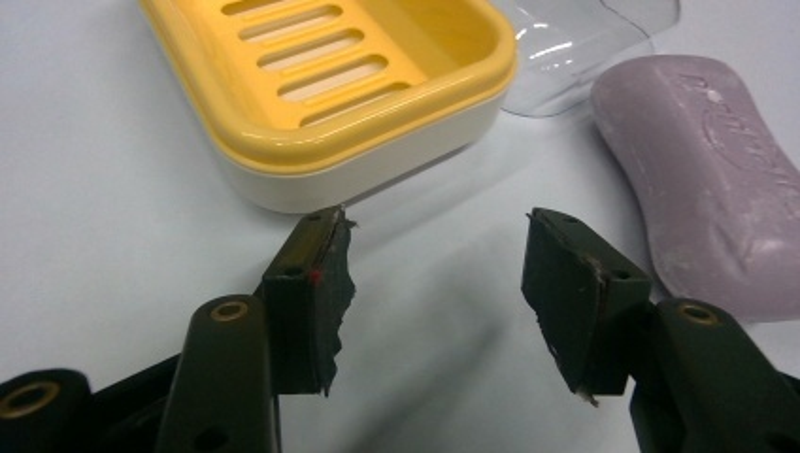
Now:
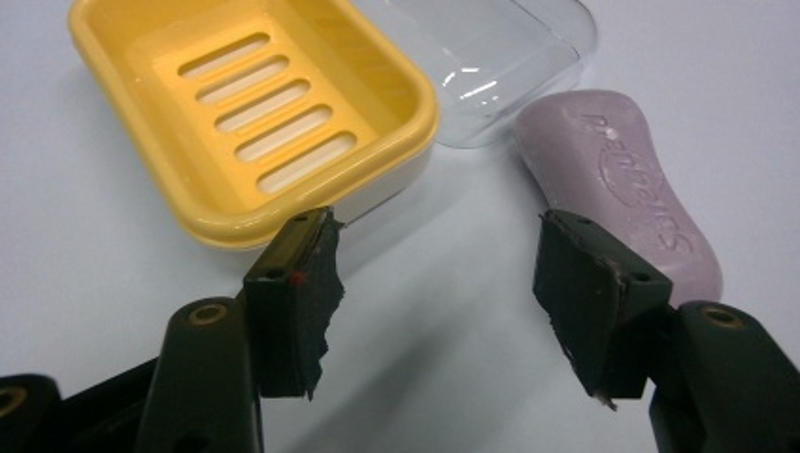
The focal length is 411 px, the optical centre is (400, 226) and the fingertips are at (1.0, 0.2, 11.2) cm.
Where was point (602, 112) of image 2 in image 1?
[701, 73]
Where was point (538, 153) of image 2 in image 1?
[624, 116]
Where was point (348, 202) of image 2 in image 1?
[395, 150]
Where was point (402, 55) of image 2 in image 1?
out of view
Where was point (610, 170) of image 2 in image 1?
[716, 132]
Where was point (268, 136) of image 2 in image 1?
[315, 83]
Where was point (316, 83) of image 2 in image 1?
[370, 35]
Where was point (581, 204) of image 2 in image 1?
[680, 167]
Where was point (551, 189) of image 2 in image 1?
[637, 156]
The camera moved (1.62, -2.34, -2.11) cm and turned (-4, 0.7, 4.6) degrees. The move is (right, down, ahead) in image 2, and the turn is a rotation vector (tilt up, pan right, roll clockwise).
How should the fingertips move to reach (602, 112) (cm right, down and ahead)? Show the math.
Same point in image 1: (701, 73)
Lens distortion: small
Without the rotation = (701, 73) rotated by (4, -0.7, -4.6) degrees = (688, 17)
Parallax in y = 17 − 112 = -95 px
Pixels from centre = 17 − 226 = -209 px
Depth = (focal length × move down − pixels from centre × move ahead) / parallax = (411 × (-2.34) − (-209) × (-2.11)) / (-95) = (-961.74 − 440.99) / (-95) = -1402.73 / (-95) = 14.8 cm
Right of the camera = (x − centre x) × depth / focal length = (602 − 400) × 14.8 / 411 = 7.3 cm
Down from the camera = (y − centre y) × depth / focal length = (112 − 226) × 14.8 / 411 = -4.1 cm
Offset = (right, down, depth) − fingertips = (7.3, -4.1, 14.8) − (1.0, 0.2, 11.2) = (6.3, -4.3, 3.6) cm
Would the fingertips close on that exact spot? no
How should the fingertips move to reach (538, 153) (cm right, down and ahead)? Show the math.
Same point in image 1: (624, 116)
Lens distortion: small
Without the rotation = (624, 116) rotated by (4, -0.7, -4.6) degrees = (612, 68)
Parallax in y = 68 − 153 = -85 px
Pixels from centre = 68 − 226 = -158 px
Depth = (focal length × move down − pixels from centre × move ahead) / parallax = (411 × (-2.34) − (-158) × (-2.11)) / (-85) = (-961.74 − 333.38) / (-85) = -1295.12 / (-85) = 15.2 cm
Right of the camera = (x − centre x) × depth / focal length = (538 − 400) × 15.2 / 411 = 5.1 cm
Down from the camera = (y − centre y) × depth / focal length = (153 − 226) × 15.2 / 411 = -2.7 cm
Offset = (right, down, depth) − fingertips = (5.1, -2.7, 15.2) − (1.0, 0.2, 11.2) = (4.1, -2.9, 4.0) cm
Would the fingertips close on that exact spot? no
